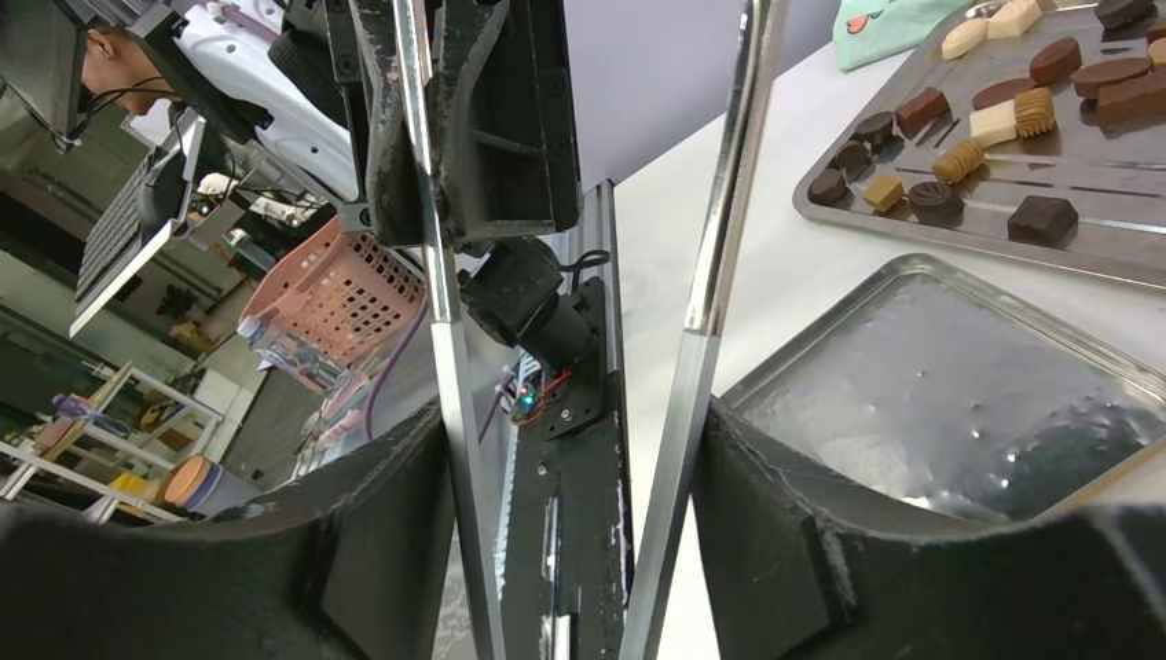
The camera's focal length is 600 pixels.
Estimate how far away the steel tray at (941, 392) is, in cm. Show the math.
Physical span ≈ 18.7 cm
Edge pixels: (811, 324), (1111, 481)
Apparent span = √((1111 − 811)² + (481 − 324)²) = 339 px
Depth = focal length × physical span ÷ apparent span = 600 × 18.7 ÷ 339 = 33.1 cm
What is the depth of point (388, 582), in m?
0.089
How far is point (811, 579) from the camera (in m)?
0.069
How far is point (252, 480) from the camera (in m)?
3.489
